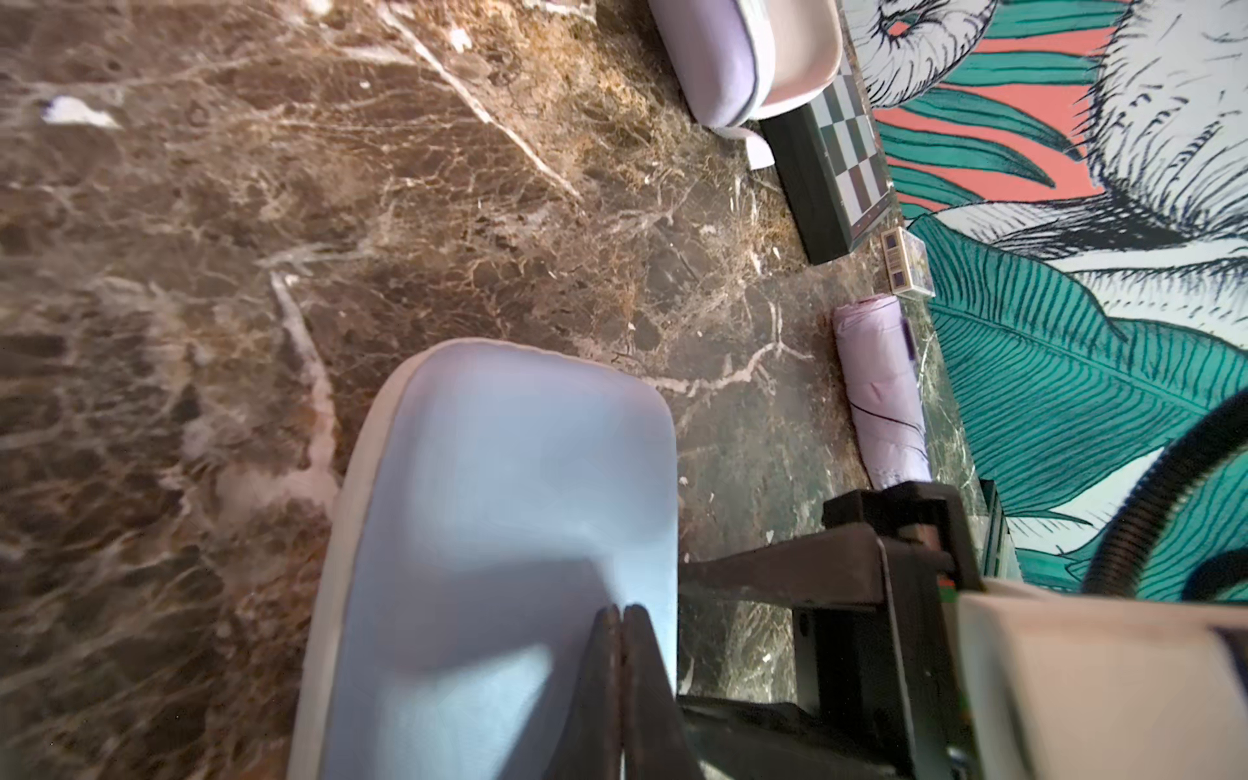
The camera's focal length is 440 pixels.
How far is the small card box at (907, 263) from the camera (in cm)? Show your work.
Physical span ~ 6.9 cm
Edge pixels: (898, 226), (915, 297)
Span in pixels = sqrt((915 - 898)**2 + (297 - 226)**2) = 73 px
Distance from the camera = focal length * physical span / span in pixels = 440 * 6.9 / 73 = 41.6 cm
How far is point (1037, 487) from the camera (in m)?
0.586
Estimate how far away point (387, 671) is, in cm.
7.5
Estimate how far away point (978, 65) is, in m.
0.510
